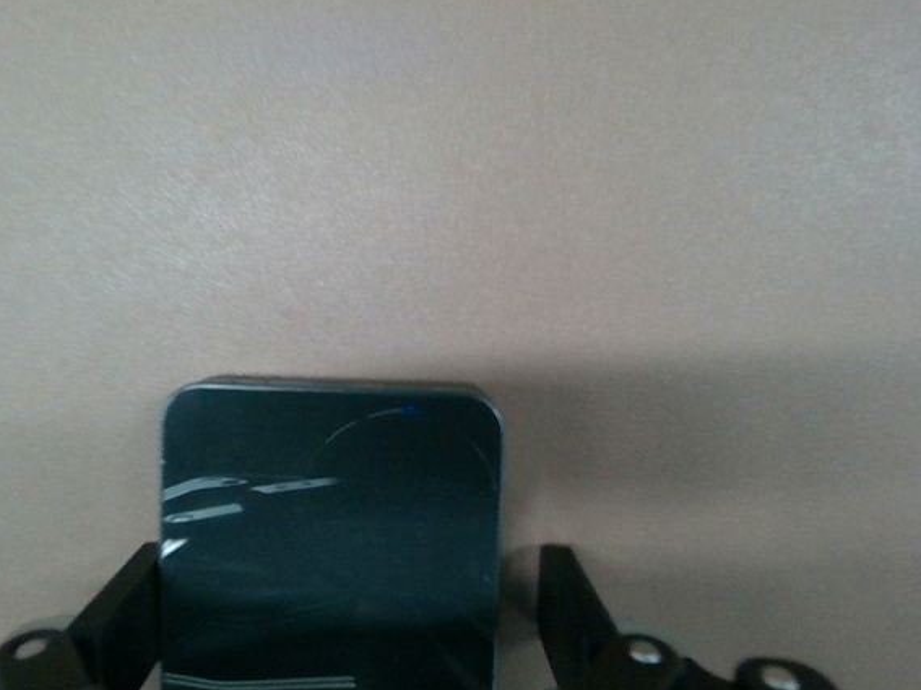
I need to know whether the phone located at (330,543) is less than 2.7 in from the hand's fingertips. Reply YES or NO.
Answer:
YES
